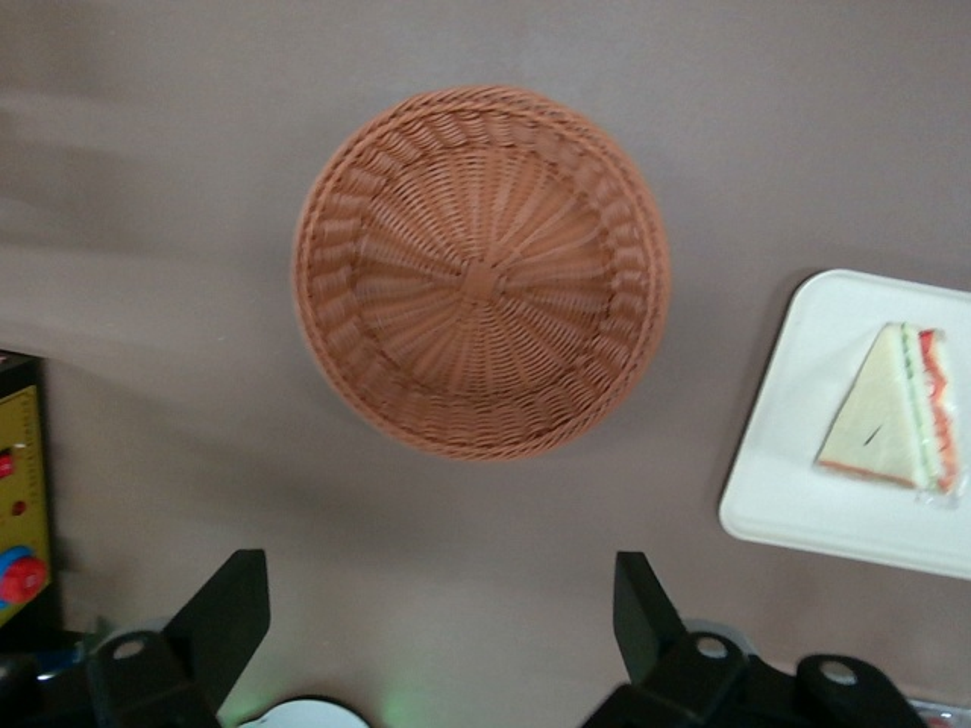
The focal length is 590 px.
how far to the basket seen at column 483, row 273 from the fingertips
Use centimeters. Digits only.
35.8
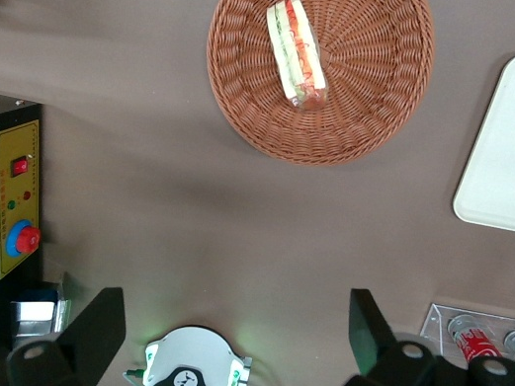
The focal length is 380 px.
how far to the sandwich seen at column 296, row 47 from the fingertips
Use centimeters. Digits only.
36.2
